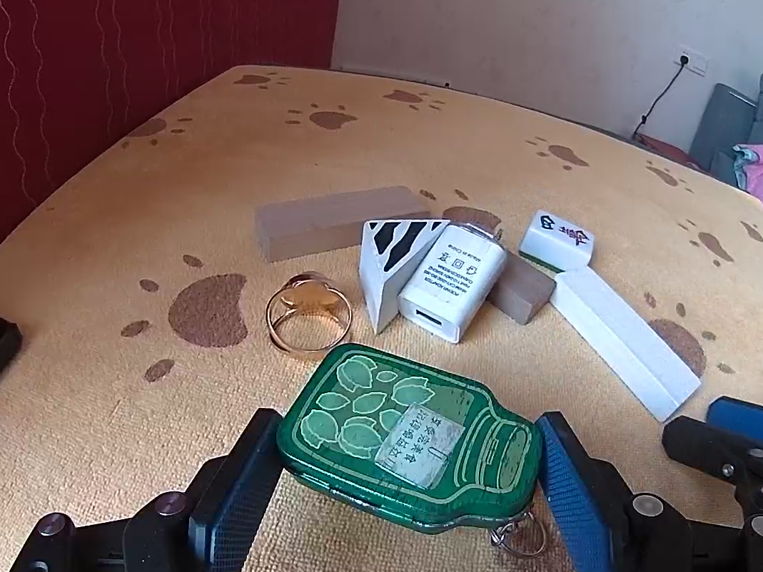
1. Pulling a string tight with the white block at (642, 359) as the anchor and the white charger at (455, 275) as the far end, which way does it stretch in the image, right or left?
Left
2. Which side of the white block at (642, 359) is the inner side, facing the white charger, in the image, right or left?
Left
